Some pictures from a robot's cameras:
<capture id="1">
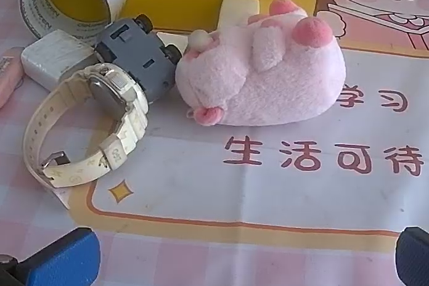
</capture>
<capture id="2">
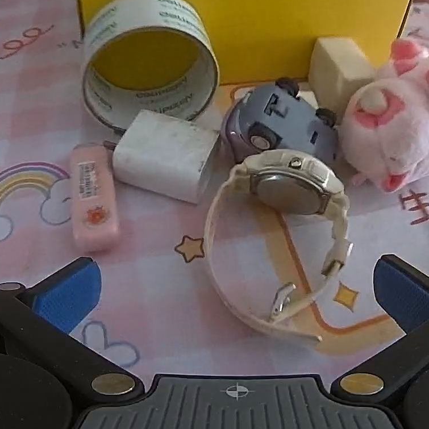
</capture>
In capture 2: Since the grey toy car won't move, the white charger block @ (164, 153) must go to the right in the image to meet it.
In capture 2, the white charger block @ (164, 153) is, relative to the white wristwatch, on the left.
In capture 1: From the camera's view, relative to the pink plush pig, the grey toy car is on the left.
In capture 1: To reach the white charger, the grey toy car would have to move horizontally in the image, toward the left.
